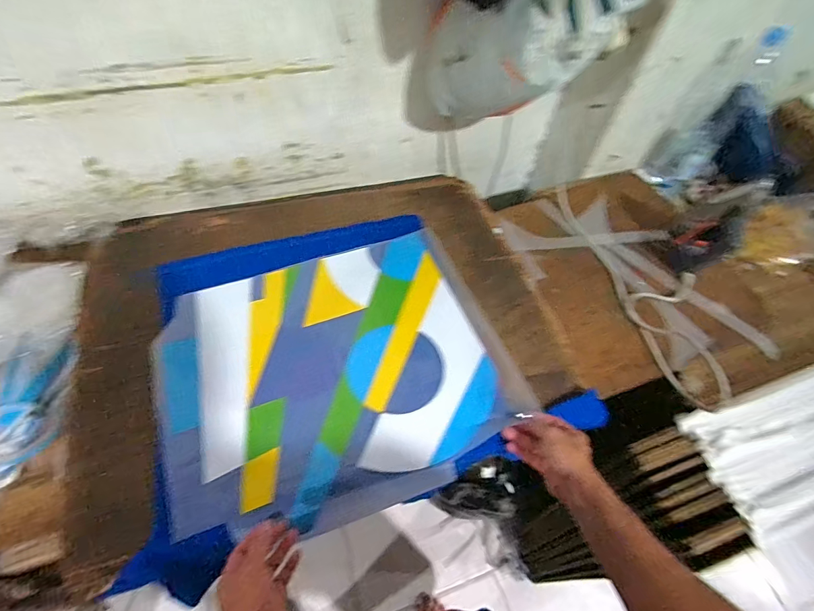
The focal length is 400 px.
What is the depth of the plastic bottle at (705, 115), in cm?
86.7
